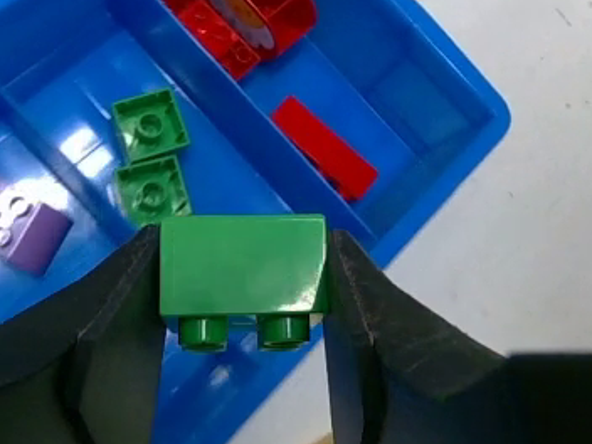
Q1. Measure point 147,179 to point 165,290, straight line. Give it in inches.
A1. Approx. 8.2 in

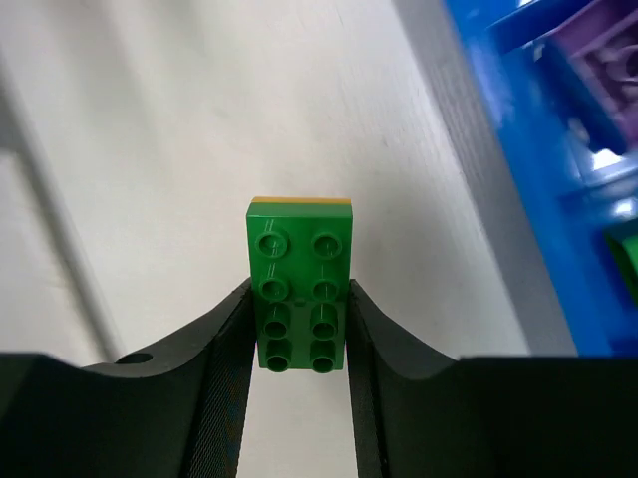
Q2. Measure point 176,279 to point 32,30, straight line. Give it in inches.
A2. Approx. 9.5 in

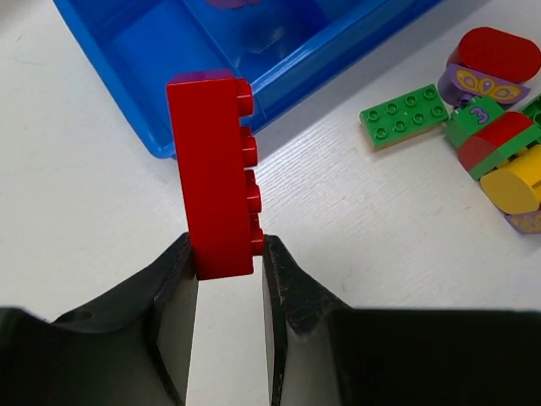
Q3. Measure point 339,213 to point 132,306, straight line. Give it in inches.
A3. Approx. 11.5 in

